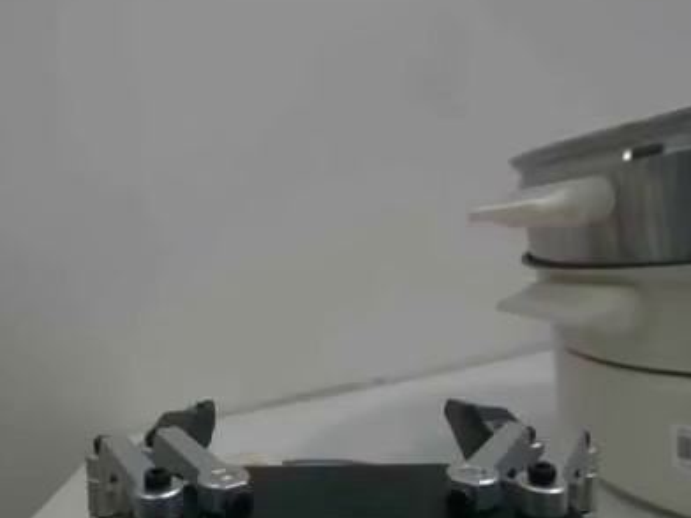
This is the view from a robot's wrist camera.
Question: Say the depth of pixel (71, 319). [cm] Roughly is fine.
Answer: 69 cm

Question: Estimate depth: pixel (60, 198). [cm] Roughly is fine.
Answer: 67 cm

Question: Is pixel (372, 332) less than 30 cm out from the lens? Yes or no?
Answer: no

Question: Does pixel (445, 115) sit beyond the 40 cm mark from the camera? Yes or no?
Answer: yes

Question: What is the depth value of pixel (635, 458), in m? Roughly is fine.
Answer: 0.34 m

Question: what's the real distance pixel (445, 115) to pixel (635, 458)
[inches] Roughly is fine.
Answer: 18 in

